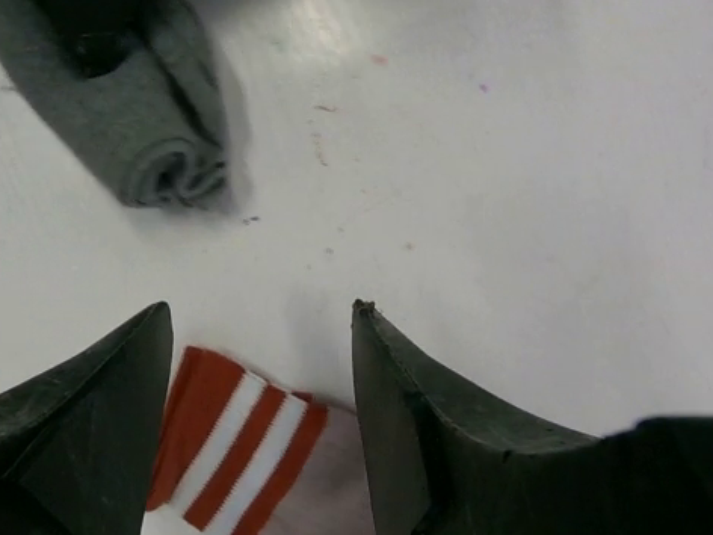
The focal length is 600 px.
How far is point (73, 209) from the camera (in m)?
0.239
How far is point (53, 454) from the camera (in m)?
0.075
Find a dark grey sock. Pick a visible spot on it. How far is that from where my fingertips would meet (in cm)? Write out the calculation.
Where the fingertips would meet: pixel (258, 318), depth ≈ 14.9 cm
Dark grey sock: pixel (144, 123), depth ≈ 20.0 cm
Forward = object depth - fingertip depth = 20.0 - 14.9 = 5.1 cm
Right of the fingertips ≈ -4.0 cm
Down from the fingertips ≈ -5.9 cm
Distance = sqrt(forward^2 + right^2 + down^2) = sqrt(5.1^2 + (-4.0)^2 + (-5.9)^2) = 8.8 cm
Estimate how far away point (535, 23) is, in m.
0.225
